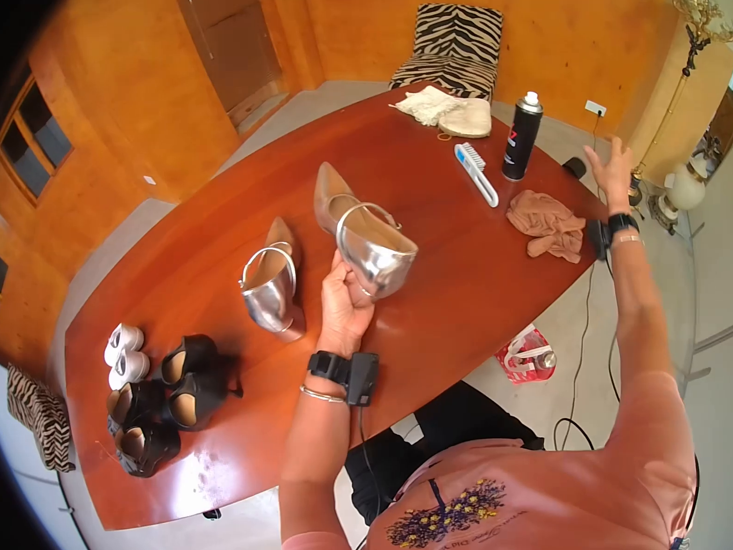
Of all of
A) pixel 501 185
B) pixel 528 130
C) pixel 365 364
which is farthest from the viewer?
pixel 501 185

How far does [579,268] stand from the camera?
39.1 centimetres

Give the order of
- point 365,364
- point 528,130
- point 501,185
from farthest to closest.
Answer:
point 501,185 > point 528,130 > point 365,364

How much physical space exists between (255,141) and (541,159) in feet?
6.947

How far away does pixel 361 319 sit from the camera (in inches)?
15.36

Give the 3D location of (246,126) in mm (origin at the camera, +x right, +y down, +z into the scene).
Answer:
(-1133, -1330, 2173)

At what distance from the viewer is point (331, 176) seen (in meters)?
0.424

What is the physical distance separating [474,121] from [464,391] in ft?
2.118

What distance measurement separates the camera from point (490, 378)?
1.063 metres

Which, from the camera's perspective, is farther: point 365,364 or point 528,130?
point 528,130

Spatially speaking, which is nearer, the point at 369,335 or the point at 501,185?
the point at 369,335

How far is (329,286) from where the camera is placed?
0.375m

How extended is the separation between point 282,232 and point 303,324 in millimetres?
175

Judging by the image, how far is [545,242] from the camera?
0.414m

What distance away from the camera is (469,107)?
59.5 centimetres

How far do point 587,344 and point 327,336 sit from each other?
1.190 m

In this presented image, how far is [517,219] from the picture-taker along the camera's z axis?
17.47 inches

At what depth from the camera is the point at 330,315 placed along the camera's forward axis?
374mm

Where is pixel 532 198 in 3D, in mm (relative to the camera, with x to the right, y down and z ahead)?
(293, -141, 435)

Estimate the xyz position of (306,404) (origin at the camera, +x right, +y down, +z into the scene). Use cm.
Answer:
(-8.1, 16.5, 33.7)

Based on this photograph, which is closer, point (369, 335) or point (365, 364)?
point (365, 364)

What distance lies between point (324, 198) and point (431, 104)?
46.4 cm

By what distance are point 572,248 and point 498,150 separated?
305 millimetres
